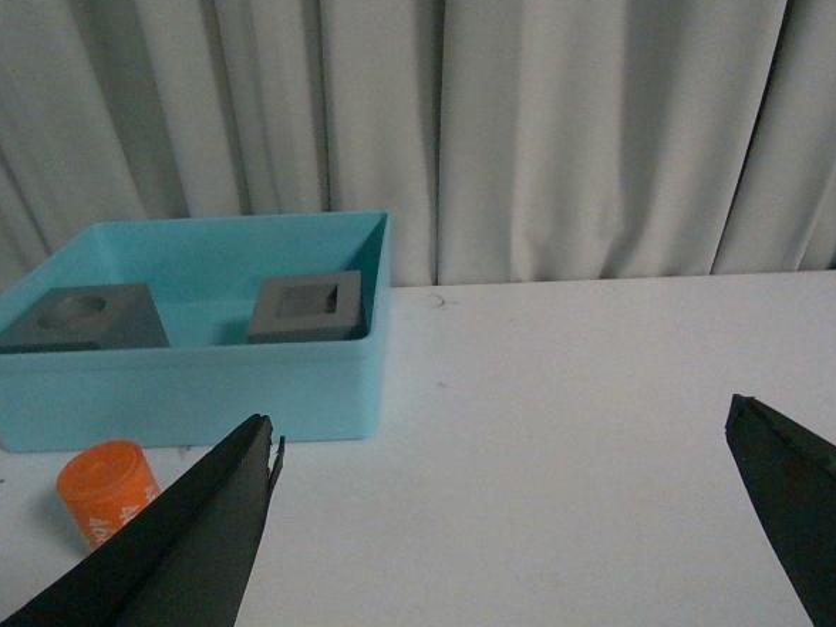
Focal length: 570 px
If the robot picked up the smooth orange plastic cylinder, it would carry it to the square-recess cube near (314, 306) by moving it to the right in the frame.
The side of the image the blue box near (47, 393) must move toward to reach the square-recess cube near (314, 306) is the right.
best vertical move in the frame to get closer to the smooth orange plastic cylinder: down
